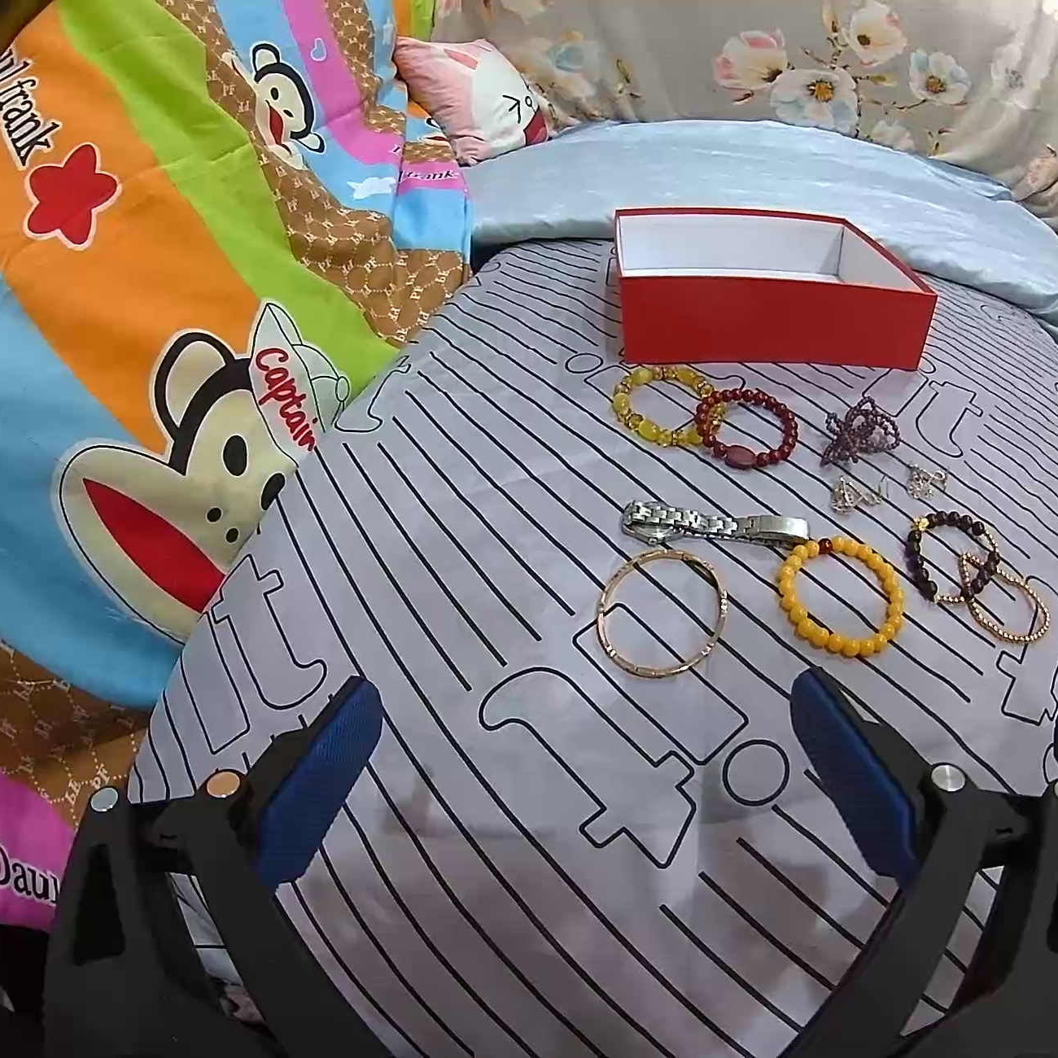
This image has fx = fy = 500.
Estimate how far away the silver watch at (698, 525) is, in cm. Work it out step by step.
True span ~ 9.1 cm
Edges: (621, 521), (808, 531)
Span in pixels = sqrt((808 - 621)**2 + (531 - 521)**2) = 187 px
Depth = focal length * true span / span in pixels = 500 * 9.1 / 187 = 24.3 cm
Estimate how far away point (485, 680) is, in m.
0.199
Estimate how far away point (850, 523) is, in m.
0.230
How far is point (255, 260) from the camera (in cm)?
25.6
